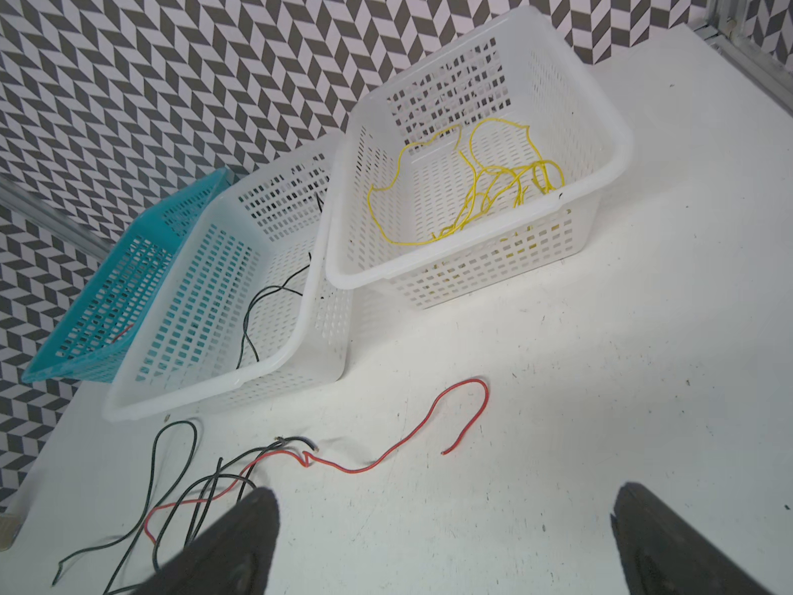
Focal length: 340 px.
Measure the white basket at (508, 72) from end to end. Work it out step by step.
Real size ≈ 27.1 cm
Edges: (327, 257), (603, 94)
Size in pixels = √((603 − 327)² + (257 − 94)²) = 321 px
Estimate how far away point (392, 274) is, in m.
0.284
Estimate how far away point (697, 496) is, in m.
0.199
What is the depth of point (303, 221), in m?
0.559
